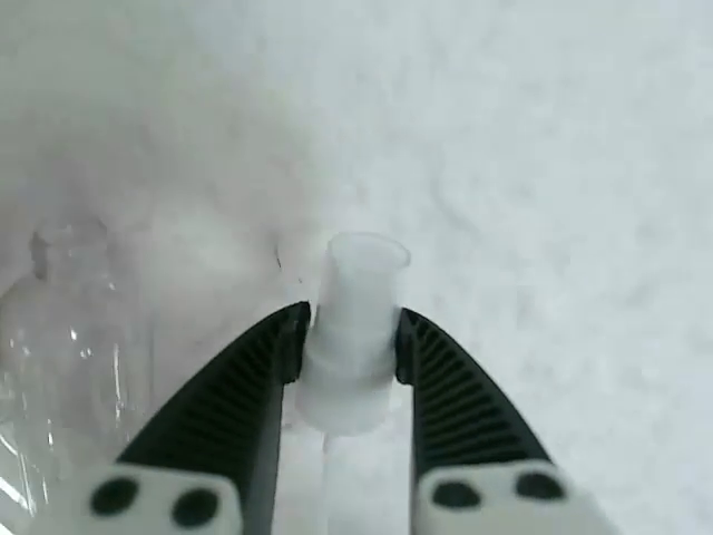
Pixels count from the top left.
The nearer to the camera, of the spot at pixel (x=240, y=366) and the spot at pixel (x=260, y=476), is the spot at pixel (x=260, y=476).
Of the spot at pixel (x=217, y=455) and the spot at pixel (x=676, y=180), the more distant from the viewpoint is the spot at pixel (x=676, y=180).
The distance between the lens and the spot at pixel (x=57, y=354) is 17.2 centimetres.
Seen from the camera, the spot at pixel (x=252, y=343) lies at a depth of 11.8 centimetres.
The segment joining the spot at pixel (x=25, y=512) and the spot at pixel (x=252, y=343) has a length of 18.1 centimetres.
In the real scene, the spot at pixel (x=240, y=366) and the spot at pixel (x=57, y=354) are separated by 10.0 centimetres, point to point.
